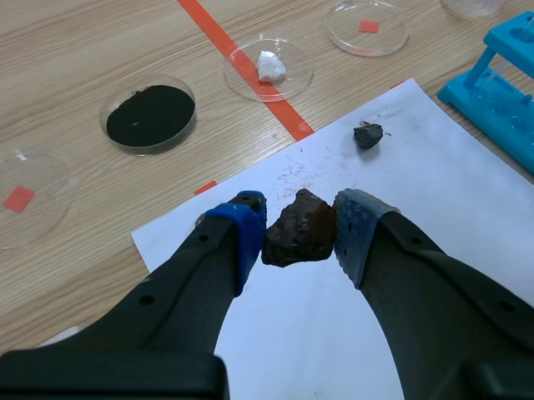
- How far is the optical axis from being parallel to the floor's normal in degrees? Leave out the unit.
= 28
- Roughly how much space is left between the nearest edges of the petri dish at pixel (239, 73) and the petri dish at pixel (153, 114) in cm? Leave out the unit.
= 3.6
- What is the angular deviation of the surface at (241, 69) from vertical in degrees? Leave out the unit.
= 90
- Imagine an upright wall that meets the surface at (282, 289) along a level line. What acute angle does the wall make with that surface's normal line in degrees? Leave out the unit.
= 0
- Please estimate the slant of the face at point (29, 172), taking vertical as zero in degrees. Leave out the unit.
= 89
